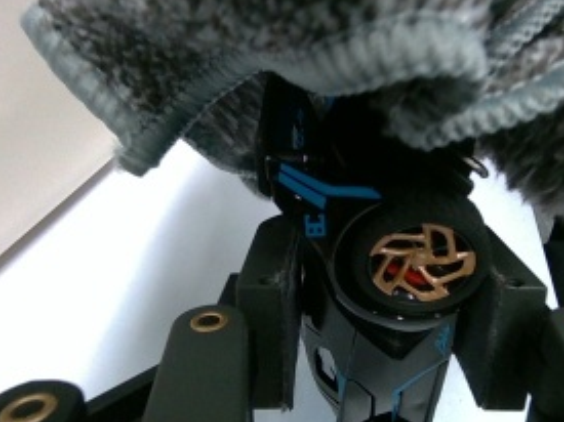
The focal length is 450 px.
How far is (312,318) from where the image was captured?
0.309 ft

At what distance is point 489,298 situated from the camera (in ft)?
0.245

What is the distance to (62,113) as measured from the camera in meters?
0.222

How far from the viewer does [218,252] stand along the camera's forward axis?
0.228 meters

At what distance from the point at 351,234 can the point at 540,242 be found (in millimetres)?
195

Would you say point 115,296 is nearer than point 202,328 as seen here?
No

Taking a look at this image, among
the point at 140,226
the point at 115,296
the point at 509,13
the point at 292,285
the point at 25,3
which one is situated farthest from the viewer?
the point at 140,226

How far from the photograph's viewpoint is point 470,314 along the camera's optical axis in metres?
0.082

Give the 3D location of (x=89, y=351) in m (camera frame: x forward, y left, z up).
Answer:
(0.197, 0.081, -0.060)

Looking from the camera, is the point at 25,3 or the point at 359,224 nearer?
the point at 359,224

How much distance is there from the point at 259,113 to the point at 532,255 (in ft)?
0.646

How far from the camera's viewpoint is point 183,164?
26.9cm

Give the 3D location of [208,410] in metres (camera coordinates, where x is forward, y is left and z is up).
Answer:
(0.053, 0.008, -0.023)

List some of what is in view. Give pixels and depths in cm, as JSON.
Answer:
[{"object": "black gadget", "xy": [407, 271], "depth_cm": 7.5}]

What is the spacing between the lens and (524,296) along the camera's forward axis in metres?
0.070

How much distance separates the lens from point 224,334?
6.8cm

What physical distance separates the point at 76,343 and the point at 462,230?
18.2 centimetres

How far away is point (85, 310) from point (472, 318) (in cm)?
18.1
